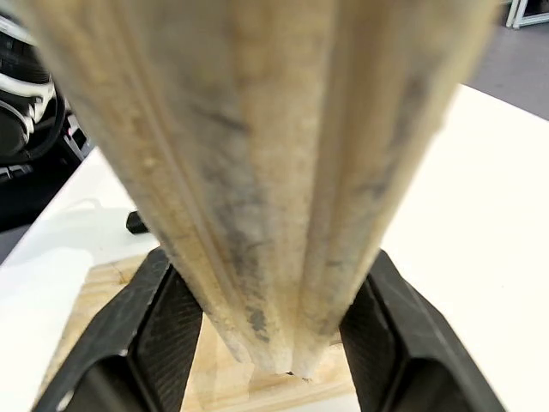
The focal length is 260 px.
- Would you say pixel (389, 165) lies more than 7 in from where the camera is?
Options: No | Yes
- No
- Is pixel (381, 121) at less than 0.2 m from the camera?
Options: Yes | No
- Yes
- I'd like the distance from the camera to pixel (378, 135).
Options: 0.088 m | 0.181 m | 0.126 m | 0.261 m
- 0.126 m
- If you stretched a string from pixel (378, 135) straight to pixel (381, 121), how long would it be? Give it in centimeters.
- 0.6 cm
